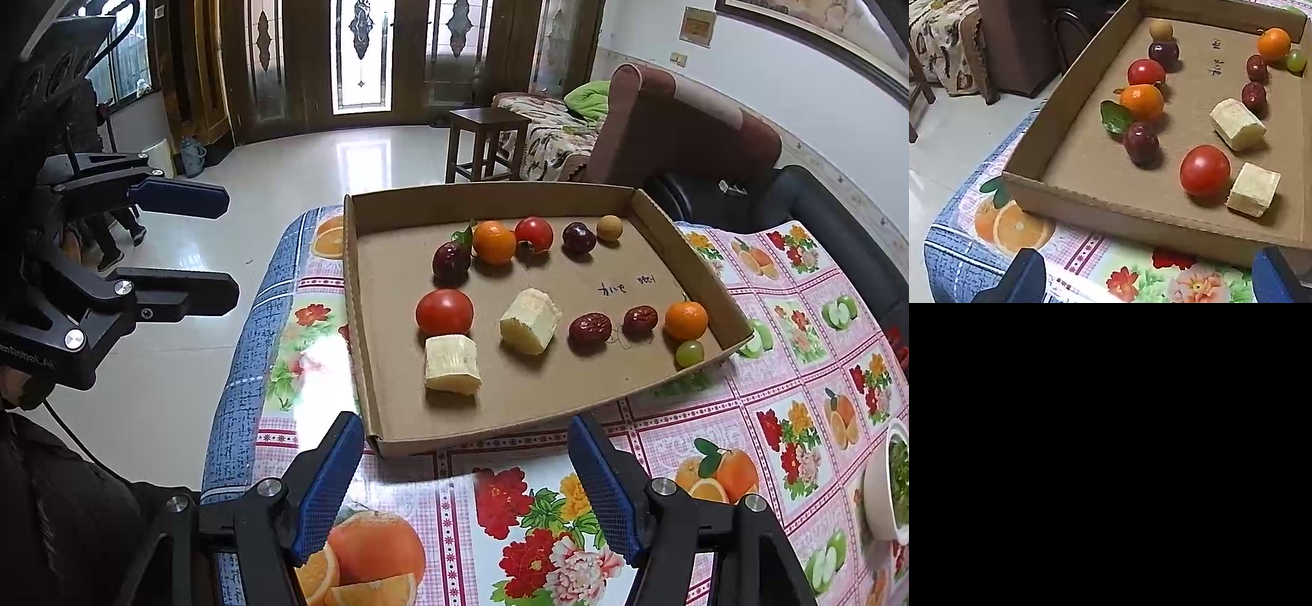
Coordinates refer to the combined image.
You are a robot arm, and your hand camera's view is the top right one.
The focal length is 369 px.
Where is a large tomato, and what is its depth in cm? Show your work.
Pixel: (1205, 171)
Edges: (1180, 182), (1227, 159)
Size in the image = sqrt((1227 - 1180)**2 + (182 - 159)**2) = 52 px
Actual size ~ 3.3 cm
Distance = focal length * actual size / size in the image = 369 * 3.3 / 52 = 23.4 cm
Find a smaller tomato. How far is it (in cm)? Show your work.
Pixel: (1146, 72)
Edges: (1127, 71), (1165, 72)
Size in the image = sqrt((1165 - 1127)**2 + (72 - 71)**2) = 38 px
Actual size ~ 3.1 cm
Distance = focal length * actual size / size in the image = 369 * 3.1 / 38 = 30.1 cm
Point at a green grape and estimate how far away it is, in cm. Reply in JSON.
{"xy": [1296, 60], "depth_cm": 32.5}
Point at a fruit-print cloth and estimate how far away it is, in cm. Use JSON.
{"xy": [1202, 297], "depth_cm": 19.2}
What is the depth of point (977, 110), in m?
1.52
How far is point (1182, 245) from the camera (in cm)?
20.2
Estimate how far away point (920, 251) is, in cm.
105.2
